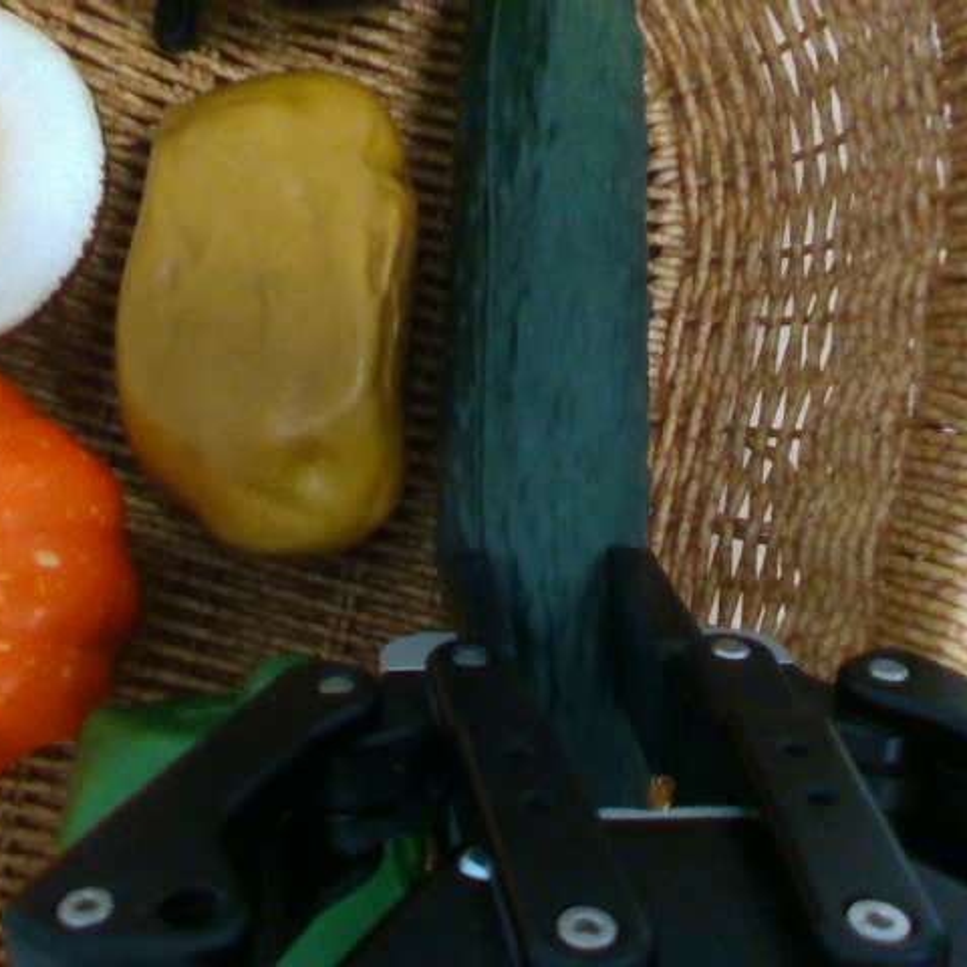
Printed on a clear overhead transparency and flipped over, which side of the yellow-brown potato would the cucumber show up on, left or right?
left
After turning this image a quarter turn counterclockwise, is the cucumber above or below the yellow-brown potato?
above
